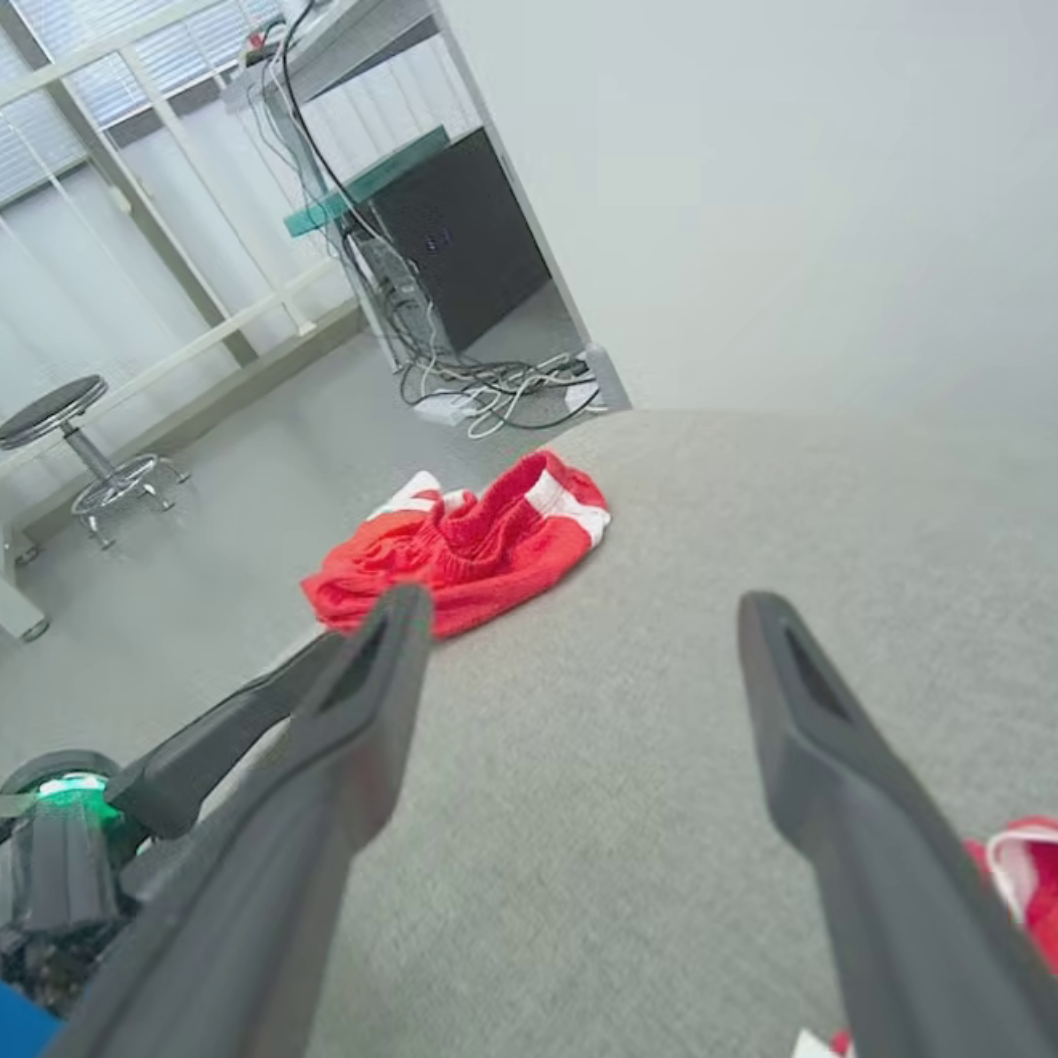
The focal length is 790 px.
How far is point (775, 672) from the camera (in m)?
0.090
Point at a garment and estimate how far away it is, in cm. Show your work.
Pixel: (488, 547)
Opposite edges: (320, 616), (587, 476)
Apparent size = √((587 − 320)² + (616 − 476)²) = 301 px
Real size ≈ 18.0 cm
Distance from the camera = focal length × real size ÷ apparent size = 790 × 18.0 ÷ 301 = 47.2 cm
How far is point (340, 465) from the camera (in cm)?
210.3
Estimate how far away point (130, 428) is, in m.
2.717
